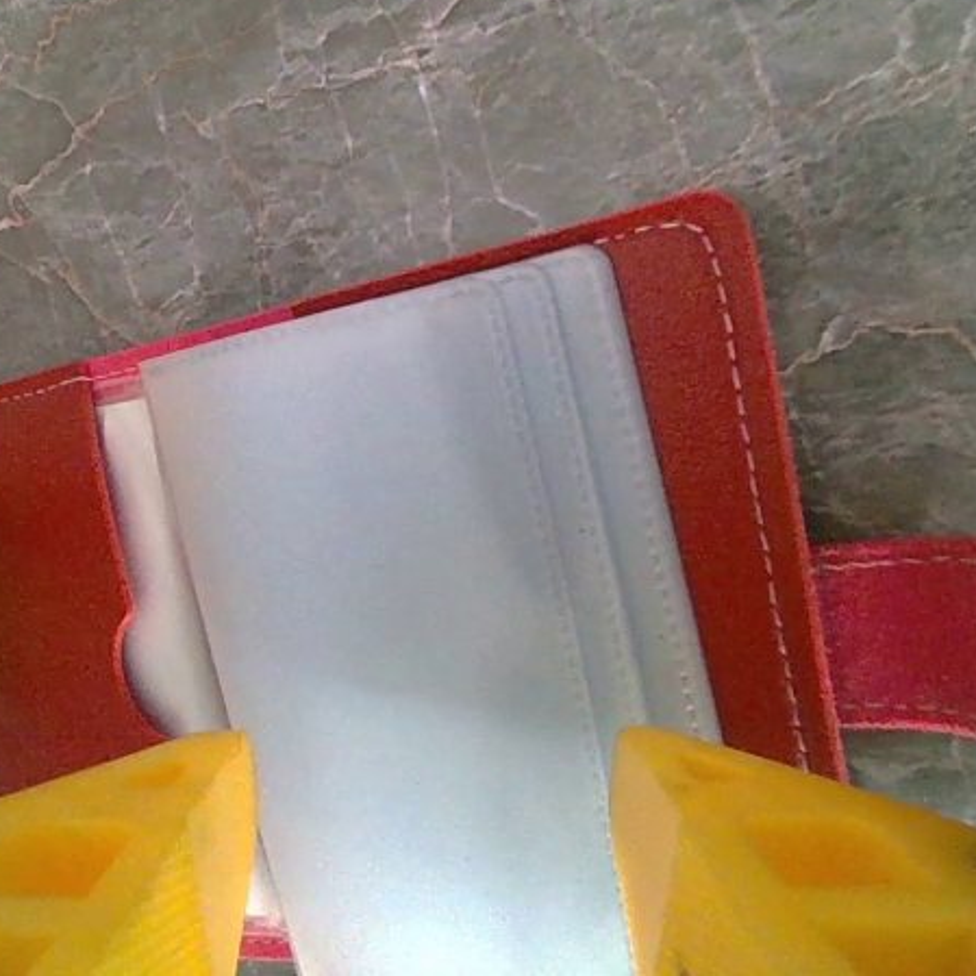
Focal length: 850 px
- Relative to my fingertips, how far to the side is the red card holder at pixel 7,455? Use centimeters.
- left by 7.0 centimeters
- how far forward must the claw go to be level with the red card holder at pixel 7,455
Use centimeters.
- 5.7 centimeters
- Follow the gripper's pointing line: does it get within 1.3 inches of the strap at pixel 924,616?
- no
